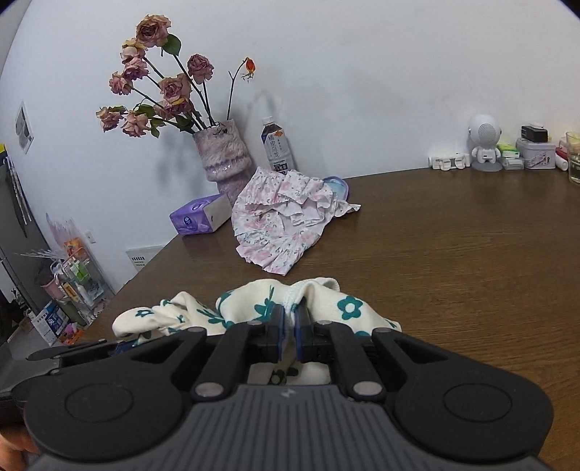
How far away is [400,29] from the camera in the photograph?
450 mm

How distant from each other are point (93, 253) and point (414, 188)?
1859 millimetres

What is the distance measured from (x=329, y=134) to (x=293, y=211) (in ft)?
0.973

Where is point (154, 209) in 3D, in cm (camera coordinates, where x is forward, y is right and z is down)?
(103.8, -57.2, -15.2)

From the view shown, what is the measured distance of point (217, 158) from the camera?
2.191ft

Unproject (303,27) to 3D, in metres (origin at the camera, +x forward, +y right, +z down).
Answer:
(0.517, 0.032, -0.546)

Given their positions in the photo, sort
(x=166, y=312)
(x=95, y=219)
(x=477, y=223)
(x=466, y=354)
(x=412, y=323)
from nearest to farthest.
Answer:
1. (x=166, y=312)
2. (x=466, y=354)
3. (x=412, y=323)
4. (x=477, y=223)
5. (x=95, y=219)

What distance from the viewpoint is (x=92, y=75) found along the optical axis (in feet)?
2.426

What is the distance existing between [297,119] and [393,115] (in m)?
0.254

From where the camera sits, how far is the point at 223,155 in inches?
26.24

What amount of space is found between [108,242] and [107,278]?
0.412 metres

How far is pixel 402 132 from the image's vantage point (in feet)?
1.973

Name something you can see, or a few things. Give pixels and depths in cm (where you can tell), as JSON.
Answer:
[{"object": "cream garment", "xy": [326, 304]}, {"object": "table", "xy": [453, 254], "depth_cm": 31.7}]

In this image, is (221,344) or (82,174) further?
(82,174)

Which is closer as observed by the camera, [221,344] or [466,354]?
[221,344]

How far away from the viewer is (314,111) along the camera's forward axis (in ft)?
2.116

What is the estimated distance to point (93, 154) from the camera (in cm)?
99.1

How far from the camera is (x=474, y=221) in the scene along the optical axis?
0.359m
